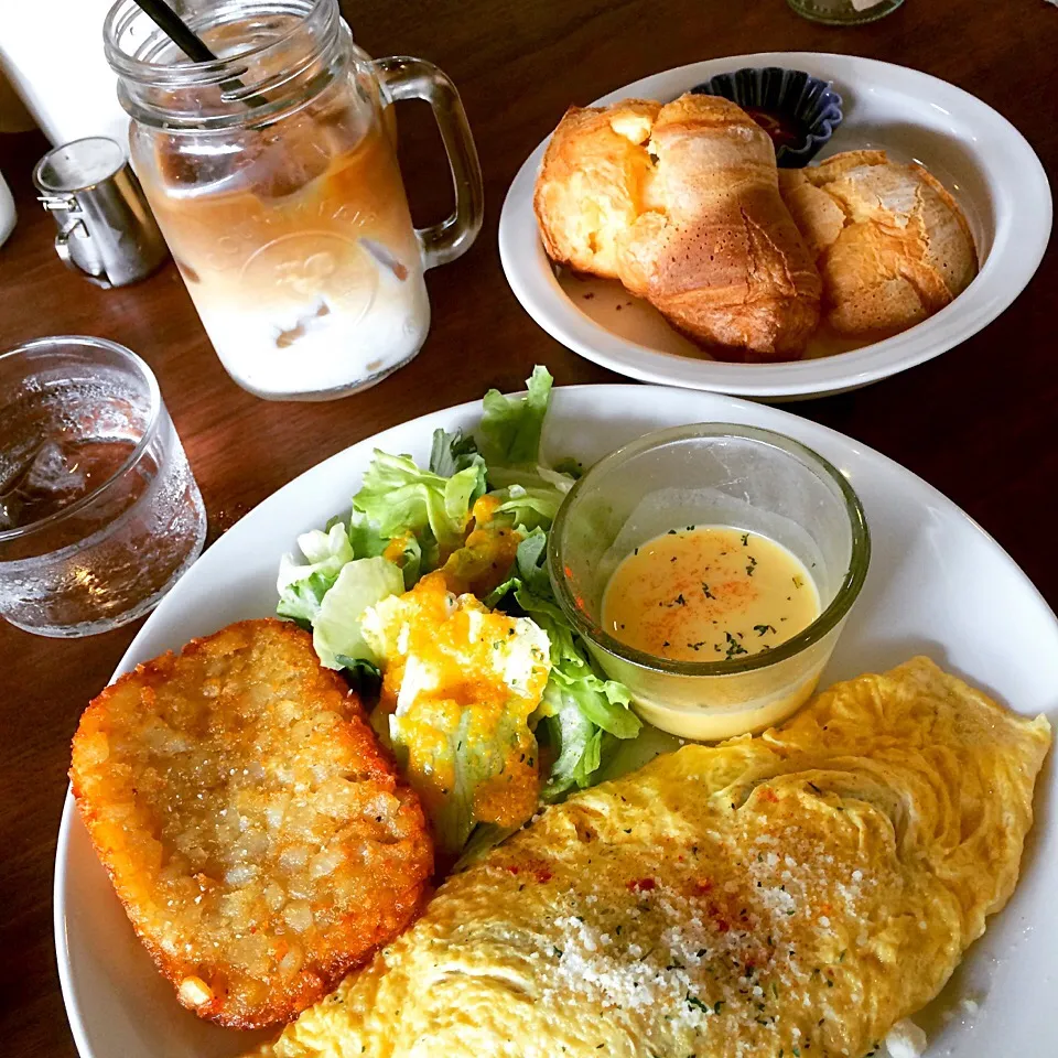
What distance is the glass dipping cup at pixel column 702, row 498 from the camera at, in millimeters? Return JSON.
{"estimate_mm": 414}
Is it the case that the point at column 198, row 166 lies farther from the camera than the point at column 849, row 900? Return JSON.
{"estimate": true}
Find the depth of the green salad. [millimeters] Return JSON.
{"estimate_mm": 403}
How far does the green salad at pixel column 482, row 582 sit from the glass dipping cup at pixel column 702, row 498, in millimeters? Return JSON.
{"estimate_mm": 61}
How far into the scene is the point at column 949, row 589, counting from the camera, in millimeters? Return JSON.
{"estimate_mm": 392}
